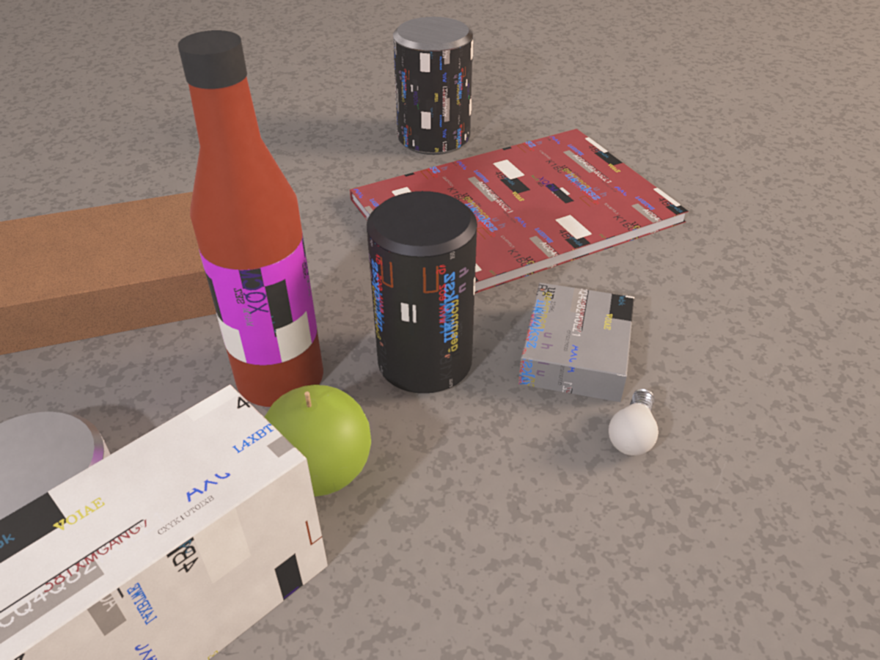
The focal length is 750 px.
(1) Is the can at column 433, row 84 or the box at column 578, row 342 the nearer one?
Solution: box
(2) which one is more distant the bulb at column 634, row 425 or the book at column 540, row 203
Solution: book
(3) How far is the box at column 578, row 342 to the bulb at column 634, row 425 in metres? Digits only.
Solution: 0.078
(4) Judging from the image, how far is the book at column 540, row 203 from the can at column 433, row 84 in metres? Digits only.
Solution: 0.151
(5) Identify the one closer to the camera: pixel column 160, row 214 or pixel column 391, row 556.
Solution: pixel column 391, row 556
